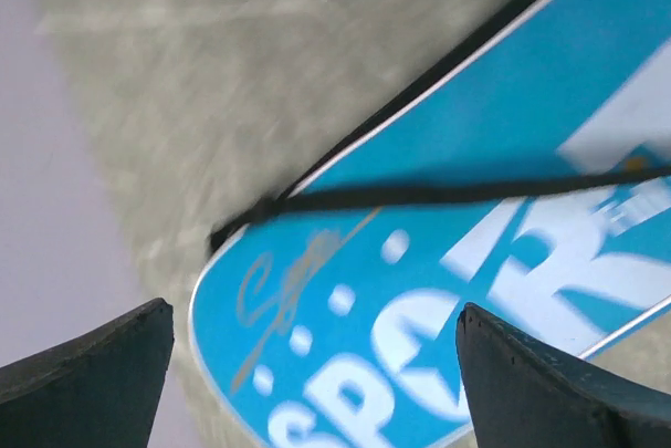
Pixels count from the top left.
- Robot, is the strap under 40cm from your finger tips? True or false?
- True.
